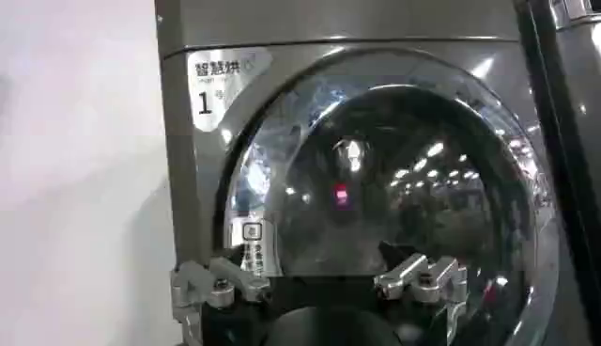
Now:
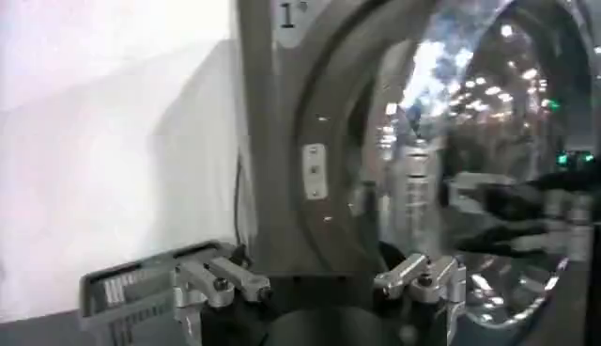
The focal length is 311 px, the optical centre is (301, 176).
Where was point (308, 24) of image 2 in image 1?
[224, 110]
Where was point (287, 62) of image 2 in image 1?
[206, 145]
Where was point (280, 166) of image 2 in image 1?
[203, 252]
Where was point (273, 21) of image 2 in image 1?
[192, 108]
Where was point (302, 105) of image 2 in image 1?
[224, 186]
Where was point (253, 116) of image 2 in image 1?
[175, 201]
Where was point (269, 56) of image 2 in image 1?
[189, 142]
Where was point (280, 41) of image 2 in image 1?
[199, 126]
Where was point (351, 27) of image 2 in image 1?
[267, 109]
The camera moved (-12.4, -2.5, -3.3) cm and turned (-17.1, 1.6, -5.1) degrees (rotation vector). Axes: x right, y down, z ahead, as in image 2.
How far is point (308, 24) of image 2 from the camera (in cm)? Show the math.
Same point in image 1: (224, 110)
Lens distortion: small
Without the rotation = (224, 110) rotated by (17.1, -1.6, 5.1) degrees = (216, -6)
Disparity in x = 216 - 308 = -92 px
Pixels from centre = 216 - 301 = -85 px
Depth = (focal length · move right - pixels from centre · move ahead) / disparity = (311 · (-12.4) - (-85) · (-3.3)) / (-92) = (-3856.4 - 280.5) / (-92) = -4136.9 / (-92) = 45.0 cm
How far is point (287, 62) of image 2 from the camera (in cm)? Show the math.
Same point in image 1: (206, 145)
Lens distortion: small
Without the rotation = (206, 145) rotated by (17.1, -1.6, 5.1) degrees = (196, 35)
Disparity in x = 196 - 287 = -91 px
Pixels from centre = 196 - 301 = -105 px
Depth = (focal length · move right - pixels from centre · move ahead) / disparity = (311 · (-12.4) - (-105) · (-3.3)) / (-91) = (-3856.4 - 346.5) / (-91) = -4202.9 / (-91) = 46.2 cm
